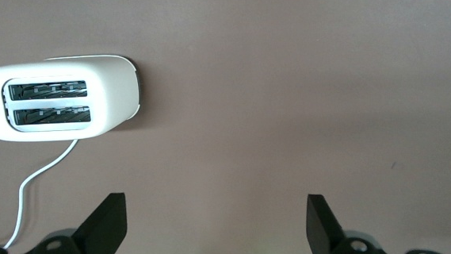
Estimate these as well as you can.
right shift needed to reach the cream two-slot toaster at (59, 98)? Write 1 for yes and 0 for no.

0

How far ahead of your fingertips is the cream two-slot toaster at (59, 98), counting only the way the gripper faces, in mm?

348 millimeters

